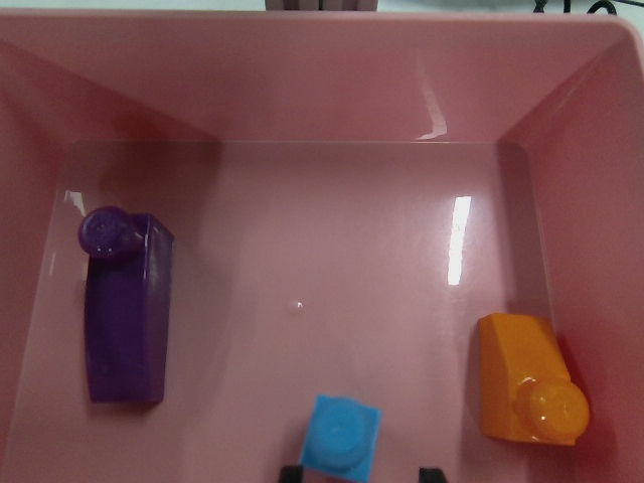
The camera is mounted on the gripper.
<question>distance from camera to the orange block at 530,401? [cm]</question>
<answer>20.6 centimetres</answer>
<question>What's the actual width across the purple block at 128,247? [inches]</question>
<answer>1.7 inches</answer>
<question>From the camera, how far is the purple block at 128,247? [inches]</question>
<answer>9.1 inches</answer>
